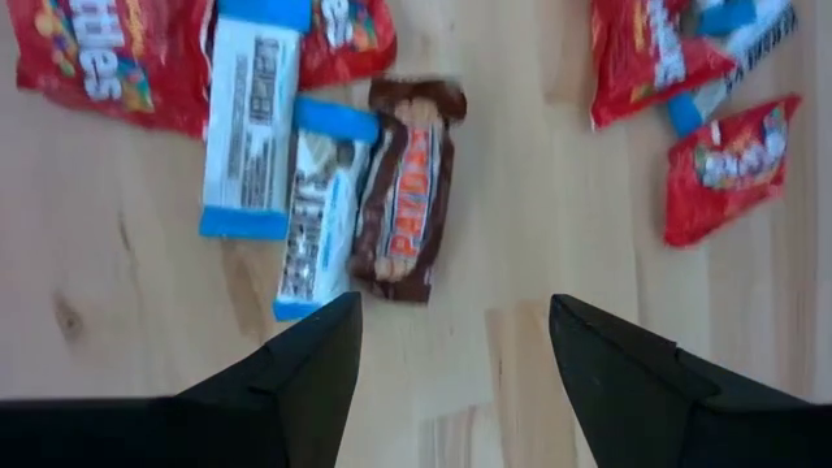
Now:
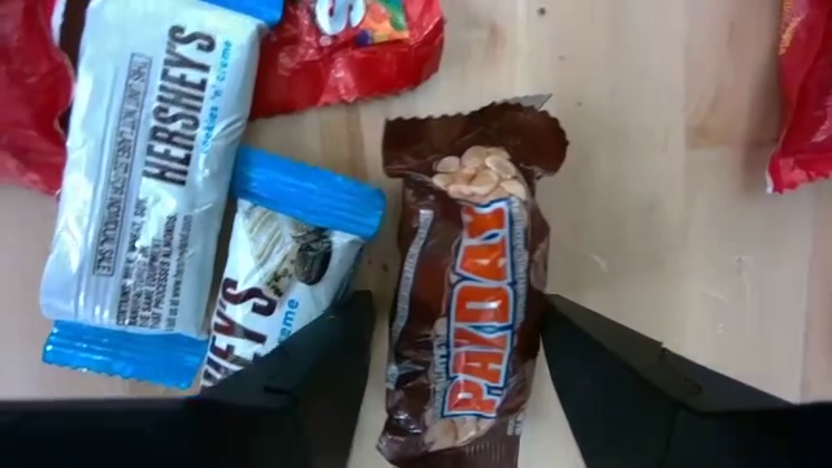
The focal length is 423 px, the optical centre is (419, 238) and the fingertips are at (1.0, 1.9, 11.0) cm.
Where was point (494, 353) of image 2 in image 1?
[418, 216]
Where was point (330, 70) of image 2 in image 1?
[336, 66]
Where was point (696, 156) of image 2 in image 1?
[549, 109]
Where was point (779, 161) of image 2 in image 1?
[599, 109]
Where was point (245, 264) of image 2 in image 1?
[307, 163]
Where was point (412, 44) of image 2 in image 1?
[379, 51]
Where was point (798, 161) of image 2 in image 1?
[609, 109]
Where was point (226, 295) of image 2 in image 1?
[298, 183]
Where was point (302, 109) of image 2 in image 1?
[322, 86]
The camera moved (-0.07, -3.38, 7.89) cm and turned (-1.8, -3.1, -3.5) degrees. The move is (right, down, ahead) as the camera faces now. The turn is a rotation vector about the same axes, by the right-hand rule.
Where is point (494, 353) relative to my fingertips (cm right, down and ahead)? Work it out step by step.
Match in image 1: (418, 216)
Lens distortion: small
Without the rotation = (418, 216) rotated by (1.8, 3.1, 3.5) degrees = (443, 203)
Shift in y = 203 - 353 = -150 px
Pixels from centre = 203 - 238 = -35 px
Depth = (focal length * move down - pixels from centre * move ahead) / shift = (423 * (-3.38) - (-35) * 7.89) / (-150) = (-1429.74 - (-276.15)) / (-150) = -1153.59 / (-150) = 7.7 cm
Right of the camera = (x - centre x) * depth / focal length = (494 - 419) * 7.7 / 423 = 1.4 cm
Down from the camera = (y - centre y) * depth / focal length = (353 - 238) * 7.7 / 423 = 2.1 cm
Offset = (right, down, depth) - fingertips = (1.4, 2.1, 7.7) - (1.0, 1.9, 11.0) = (0.4, 0.2, -3.3) cm
Between the fingers? maybe
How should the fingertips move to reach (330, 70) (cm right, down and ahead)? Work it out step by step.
Match in image 1: (336, 66)
Lens distortion: small
Without the rotation = (336, 66) rotated by (1.8, 3.1, 3.5) degrees = (370, 48)
Shift in x = 370 - 330 = 40 px
Pixels from centre = 370 - 419 = -49 px
Depth = (focal length * move right - pixels from centre * move ahead) / shift = (423 * (-0.07) - (-49) * 7.89) / 40 = (-29.61 - (-386.61)) / 40 = 357 / 40 = 8.9 cm
Right of the camera = (x - centre x) * depth / focal length = (330 - 419) * 8.9 / 423 = -1.9 cm
Down from the camera = (y - centre y) * depth / focal length = (70 - 238) * 8.9 / 423 = -3.5 cm
Offset = (right, down, depth) - fingertips = (-1.9, -3.5, 8.9) - (1.0, 1.9, 11.0) = (-2.9, -5.4, -2.1) cm
Between the fingers? no
